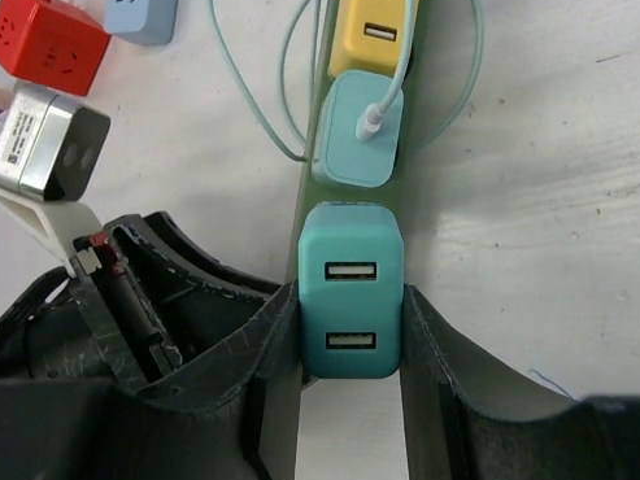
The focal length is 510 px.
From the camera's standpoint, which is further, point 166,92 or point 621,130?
point 166,92

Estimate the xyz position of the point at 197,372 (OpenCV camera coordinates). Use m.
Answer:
(-0.020, 0.022, 0.086)

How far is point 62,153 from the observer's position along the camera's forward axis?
20.7 cm

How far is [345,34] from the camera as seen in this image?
182 millimetres

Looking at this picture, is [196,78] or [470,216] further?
[196,78]

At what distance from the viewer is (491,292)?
234 mm

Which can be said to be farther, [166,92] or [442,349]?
[166,92]

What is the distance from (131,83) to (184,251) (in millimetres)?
208

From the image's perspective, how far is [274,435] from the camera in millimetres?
102

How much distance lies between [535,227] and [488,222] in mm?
22

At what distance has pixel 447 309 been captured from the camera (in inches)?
9.68

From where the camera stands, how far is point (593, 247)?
209 millimetres

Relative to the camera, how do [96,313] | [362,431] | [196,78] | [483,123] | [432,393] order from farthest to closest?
[196,78] → [362,431] → [483,123] → [96,313] → [432,393]

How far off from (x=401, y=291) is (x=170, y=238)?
15.9cm

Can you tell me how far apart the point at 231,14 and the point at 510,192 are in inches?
8.91

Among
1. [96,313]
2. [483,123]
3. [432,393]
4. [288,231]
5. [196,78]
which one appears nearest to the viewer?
[432,393]

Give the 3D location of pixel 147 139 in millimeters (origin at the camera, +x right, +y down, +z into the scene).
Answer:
(-128, -75, 388)

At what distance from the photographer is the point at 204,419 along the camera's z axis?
0.058 meters

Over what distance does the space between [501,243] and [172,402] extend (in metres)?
0.194

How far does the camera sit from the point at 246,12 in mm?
336

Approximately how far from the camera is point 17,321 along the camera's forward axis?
0.724ft

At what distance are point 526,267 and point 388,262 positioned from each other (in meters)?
0.123

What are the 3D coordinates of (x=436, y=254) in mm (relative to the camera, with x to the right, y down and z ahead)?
(58, 7, 251)
